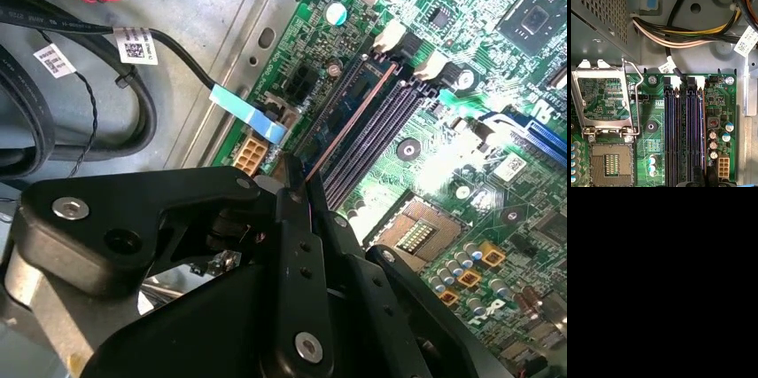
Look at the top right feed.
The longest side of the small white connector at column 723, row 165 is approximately two centimetres.
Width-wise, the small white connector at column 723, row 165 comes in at one centimetre.
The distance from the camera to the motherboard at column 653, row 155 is eighteen centimetres.
